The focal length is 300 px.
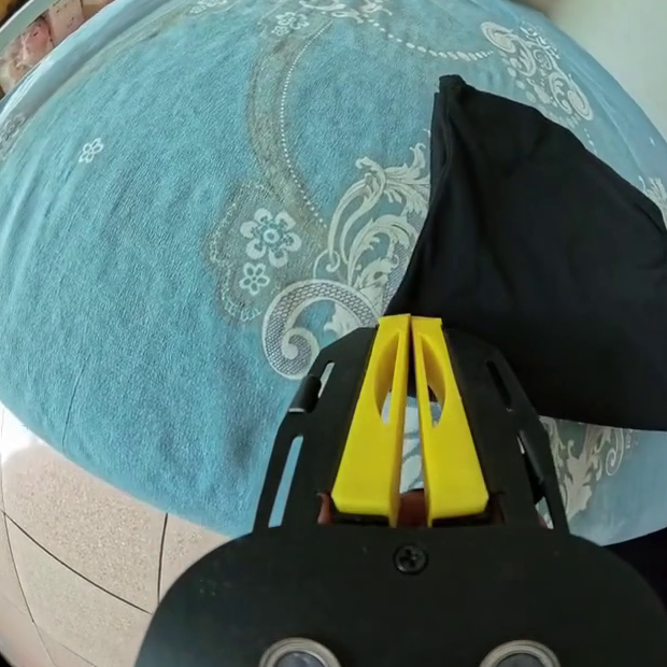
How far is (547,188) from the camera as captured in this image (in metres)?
0.294

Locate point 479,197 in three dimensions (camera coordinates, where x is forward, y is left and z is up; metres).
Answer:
(0.271, -0.146, 0.145)

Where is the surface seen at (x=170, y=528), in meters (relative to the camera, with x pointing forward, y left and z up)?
(0.215, 0.151, -0.163)

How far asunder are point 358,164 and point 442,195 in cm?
8.6

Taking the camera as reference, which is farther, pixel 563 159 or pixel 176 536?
pixel 563 159

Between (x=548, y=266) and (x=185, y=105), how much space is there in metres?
0.429

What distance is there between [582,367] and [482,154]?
283 mm

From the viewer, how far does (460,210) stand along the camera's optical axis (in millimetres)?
260

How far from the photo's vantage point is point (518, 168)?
0.940 ft

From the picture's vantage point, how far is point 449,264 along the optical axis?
0.256 metres

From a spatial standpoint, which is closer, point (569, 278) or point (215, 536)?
point (215, 536)

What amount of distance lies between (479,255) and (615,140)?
59.1cm

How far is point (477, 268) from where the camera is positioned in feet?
0.848

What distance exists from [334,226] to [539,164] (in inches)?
11.65

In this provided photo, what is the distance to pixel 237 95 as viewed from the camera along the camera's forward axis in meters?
0.249

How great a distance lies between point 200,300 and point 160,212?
87mm

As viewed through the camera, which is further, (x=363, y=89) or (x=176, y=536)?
(x=363, y=89)

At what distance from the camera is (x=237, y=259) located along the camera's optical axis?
23.3 cm

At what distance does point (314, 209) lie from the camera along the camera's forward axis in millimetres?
249

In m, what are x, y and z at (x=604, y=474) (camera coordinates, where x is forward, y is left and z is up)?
(0.269, -0.353, -0.201)

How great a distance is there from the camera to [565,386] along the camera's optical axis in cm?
26.7
